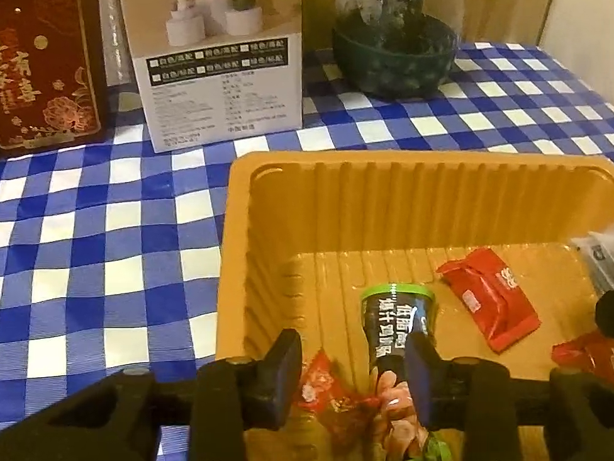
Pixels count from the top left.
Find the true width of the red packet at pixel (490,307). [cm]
3

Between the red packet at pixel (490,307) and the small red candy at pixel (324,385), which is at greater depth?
red packet

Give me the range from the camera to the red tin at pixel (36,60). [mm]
294

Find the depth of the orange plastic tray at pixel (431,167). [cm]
29

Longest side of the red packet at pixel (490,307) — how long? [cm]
6

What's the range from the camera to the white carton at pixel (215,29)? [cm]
31

